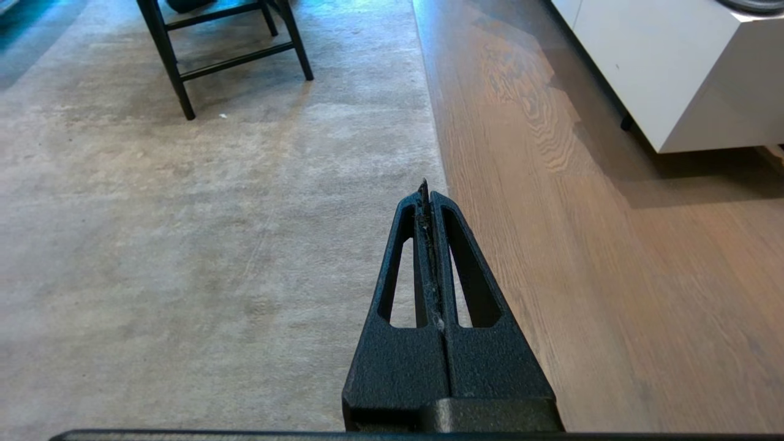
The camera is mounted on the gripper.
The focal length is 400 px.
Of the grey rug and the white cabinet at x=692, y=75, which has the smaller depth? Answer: white cabinet
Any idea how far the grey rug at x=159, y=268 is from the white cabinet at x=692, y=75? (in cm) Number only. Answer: 119.1
